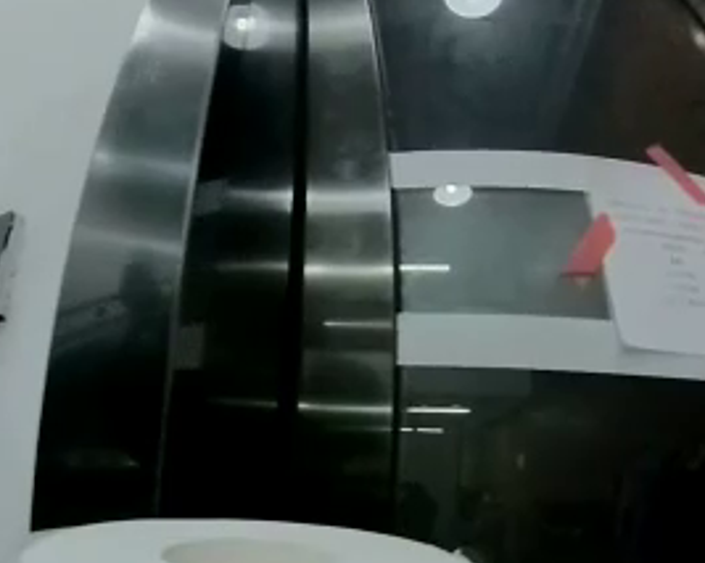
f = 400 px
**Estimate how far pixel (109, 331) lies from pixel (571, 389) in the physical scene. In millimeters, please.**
About 384 millimeters.

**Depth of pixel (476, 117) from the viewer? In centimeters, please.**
The camera is 50.9 centimeters from pixel (476, 117).

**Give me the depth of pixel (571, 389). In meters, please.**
I'd say 0.363 meters.

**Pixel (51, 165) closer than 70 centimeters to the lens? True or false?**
True

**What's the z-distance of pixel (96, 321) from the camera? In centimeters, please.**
I'd say 17.0 centimeters.

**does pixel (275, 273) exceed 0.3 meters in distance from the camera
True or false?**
True

